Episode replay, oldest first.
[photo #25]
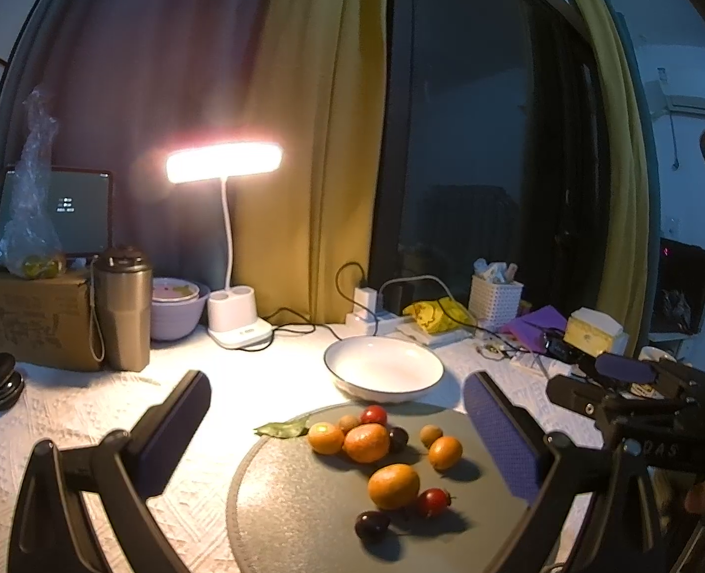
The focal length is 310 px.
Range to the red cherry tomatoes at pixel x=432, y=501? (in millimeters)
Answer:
Looks like 193 mm.
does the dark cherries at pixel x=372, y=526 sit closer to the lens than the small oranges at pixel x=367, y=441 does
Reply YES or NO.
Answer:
YES
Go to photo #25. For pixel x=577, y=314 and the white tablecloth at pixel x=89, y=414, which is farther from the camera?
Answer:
The more distant is pixel x=577, y=314.
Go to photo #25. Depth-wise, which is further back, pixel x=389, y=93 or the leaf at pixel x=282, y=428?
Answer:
Probably pixel x=389, y=93.
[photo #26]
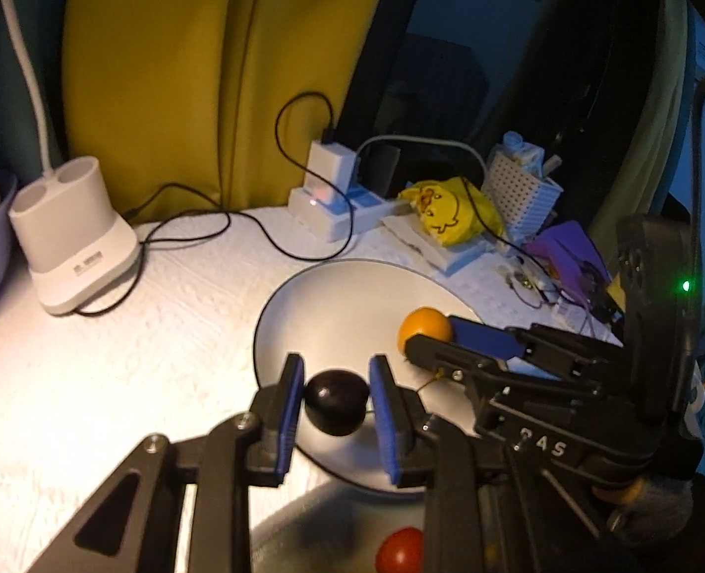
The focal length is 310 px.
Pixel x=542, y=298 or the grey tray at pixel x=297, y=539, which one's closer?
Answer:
Looks like the grey tray at pixel x=297, y=539.
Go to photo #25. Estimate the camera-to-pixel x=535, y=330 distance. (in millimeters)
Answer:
Around 554 mm.
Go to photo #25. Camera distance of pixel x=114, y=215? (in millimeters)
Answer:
Somewhere near 424 mm.
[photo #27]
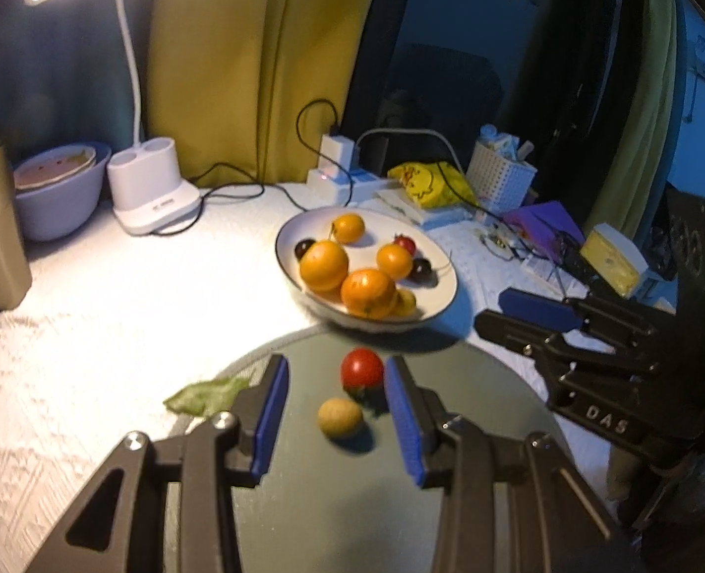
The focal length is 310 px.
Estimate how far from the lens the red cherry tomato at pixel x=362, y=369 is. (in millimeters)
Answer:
Estimated at 186 mm.
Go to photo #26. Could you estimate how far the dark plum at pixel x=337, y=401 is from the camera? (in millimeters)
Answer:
Roughly 101 mm.
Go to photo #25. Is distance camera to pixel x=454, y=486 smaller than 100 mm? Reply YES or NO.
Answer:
NO
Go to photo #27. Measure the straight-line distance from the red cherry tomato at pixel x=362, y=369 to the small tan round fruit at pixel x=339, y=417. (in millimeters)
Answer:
Around 37 mm.
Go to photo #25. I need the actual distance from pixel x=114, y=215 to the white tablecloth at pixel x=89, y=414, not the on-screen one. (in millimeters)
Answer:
Roughly 376 mm.
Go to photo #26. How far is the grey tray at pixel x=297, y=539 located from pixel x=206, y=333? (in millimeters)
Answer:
approx 141 mm
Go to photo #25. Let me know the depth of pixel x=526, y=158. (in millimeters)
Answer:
That's 931 mm.
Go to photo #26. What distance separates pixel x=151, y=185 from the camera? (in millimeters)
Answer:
The depth is 231 mm.
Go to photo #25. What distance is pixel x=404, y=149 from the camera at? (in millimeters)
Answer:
639 mm or so.
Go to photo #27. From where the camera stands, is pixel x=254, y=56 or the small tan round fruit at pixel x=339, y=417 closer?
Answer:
The small tan round fruit at pixel x=339, y=417 is closer to the camera.
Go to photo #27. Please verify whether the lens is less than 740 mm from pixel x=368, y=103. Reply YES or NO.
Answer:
YES
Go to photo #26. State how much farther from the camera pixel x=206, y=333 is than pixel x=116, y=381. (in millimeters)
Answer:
My estimate is 50 mm.
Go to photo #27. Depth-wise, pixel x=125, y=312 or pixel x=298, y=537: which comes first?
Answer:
Pixel x=298, y=537 is closer.
